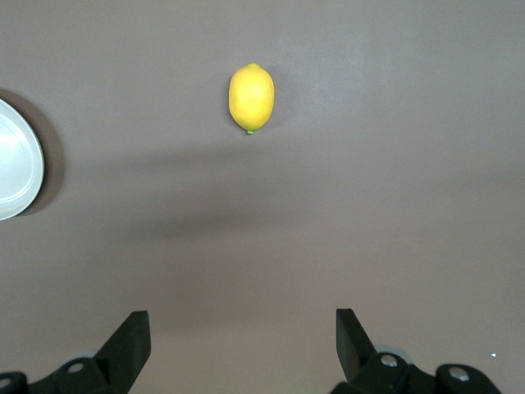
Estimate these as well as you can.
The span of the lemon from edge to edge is 6.0 centimetres.
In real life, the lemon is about 9.2 centimetres long.
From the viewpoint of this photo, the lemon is 40.9 centimetres away.
